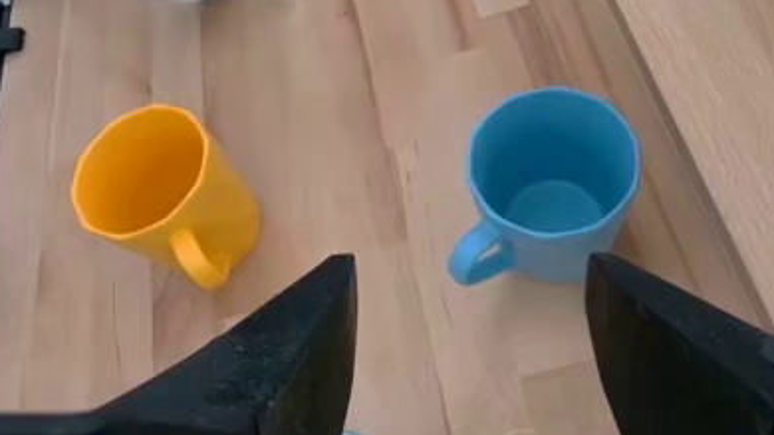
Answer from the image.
Prompt: in the image, relative to the yellow mug at 137,179, is the blue mug at 552,159 left or right?
Response: Right.

Prompt: Is the yellow mug at 137,179 narrow enough relative to a 3 cm gripper opening?
Response: No.

